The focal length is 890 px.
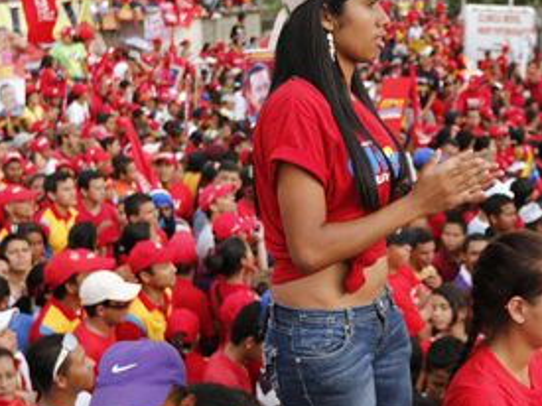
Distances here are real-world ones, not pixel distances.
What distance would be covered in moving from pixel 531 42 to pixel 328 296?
23221 millimetres

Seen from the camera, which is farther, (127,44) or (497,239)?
(127,44)

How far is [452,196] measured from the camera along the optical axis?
2.08m

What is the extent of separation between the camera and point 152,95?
16715 millimetres

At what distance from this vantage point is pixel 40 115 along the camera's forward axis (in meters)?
13.3

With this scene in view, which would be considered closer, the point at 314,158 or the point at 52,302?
the point at 314,158

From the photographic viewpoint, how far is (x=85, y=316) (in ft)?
16.5

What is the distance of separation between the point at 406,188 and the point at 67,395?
236 centimetres

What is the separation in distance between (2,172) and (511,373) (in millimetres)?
7395

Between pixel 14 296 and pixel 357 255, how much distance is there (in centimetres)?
456

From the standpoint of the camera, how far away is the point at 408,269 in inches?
226

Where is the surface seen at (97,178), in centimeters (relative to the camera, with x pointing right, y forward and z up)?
(-146, 782, 22)

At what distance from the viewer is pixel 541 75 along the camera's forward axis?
1747 cm

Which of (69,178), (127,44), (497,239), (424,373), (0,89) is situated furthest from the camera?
(127,44)

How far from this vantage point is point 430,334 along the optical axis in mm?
5245

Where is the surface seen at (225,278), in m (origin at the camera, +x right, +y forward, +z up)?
(-0.28, 5.77, -0.48)

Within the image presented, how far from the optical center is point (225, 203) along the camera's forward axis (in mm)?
7279

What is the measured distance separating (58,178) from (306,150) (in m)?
5.59

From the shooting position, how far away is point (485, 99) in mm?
14284

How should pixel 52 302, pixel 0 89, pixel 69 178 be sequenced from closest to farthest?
1. pixel 52 302
2. pixel 69 178
3. pixel 0 89

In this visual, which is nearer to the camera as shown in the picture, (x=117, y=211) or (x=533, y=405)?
(x=533, y=405)

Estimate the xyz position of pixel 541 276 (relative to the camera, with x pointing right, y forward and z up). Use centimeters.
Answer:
(75, 244, -21)

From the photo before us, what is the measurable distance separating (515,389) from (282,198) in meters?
0.86
